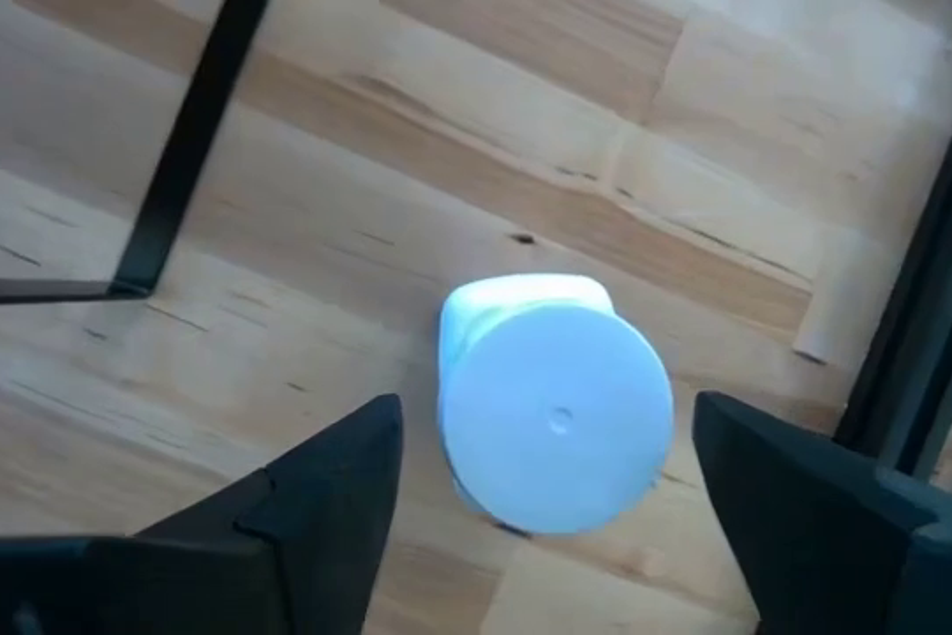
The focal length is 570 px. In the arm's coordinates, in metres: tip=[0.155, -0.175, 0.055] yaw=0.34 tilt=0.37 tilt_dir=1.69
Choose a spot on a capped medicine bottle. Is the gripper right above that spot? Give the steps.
Capped medicine bottle: pixel (556, 424)
Going straight down, the gripper lands at: (559, 417)
Offset right in the picture ≈ -0.004 m
Offset up in the picture ≈ 0.003 m
Picture right, in the arm's axes = (cos(yaw), sin(yaw)) = (cos(0.34), sin(0.34)) = (0.943, 0.333)
Picture up, in the arm's axes = (-sin(yaw), cos(yaw)) = (-0.333, 0.943)
Move = offset right · picture right + offset up · picture up = -0.004 · (0.943, 0.333) + 0.003 · (-0.333, 0.943) = (-0.005, 0.001) m
Goal = tip + move = (0.155, -0.175) + (-0.005, 0.001) = (0.150, -0.174) m
Distance to move = √((-0.005)² + 0.001²) = 0.005 m
Lined up (within 0.02 m)? 0.005 < 0.02, so yes
